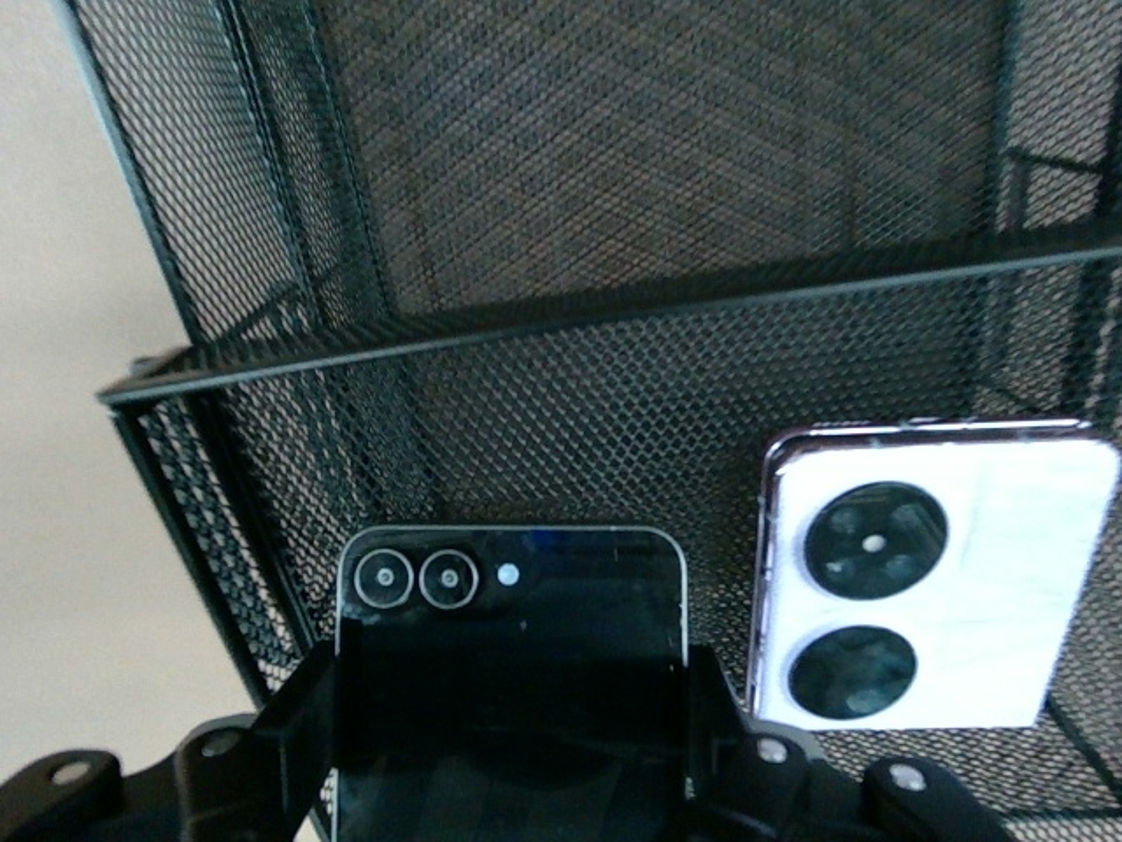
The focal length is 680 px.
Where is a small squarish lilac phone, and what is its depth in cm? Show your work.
Location: (940, 590)
Endpoints: (756, 578), (1087, 574)
Size in the image = √((1087 − 756)² + (578 − 574)²) = 331 px
Actual size ≈ 7.8 cm
Distance from the camera = focal length × actual size ÷ size in the image = 680 × 7.8 ÷ 331 = 16.0 cm
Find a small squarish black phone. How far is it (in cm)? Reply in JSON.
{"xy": [509, 606], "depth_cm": 14.0}
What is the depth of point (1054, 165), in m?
0.22
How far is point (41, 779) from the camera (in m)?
0.10
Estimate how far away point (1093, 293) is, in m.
0.21
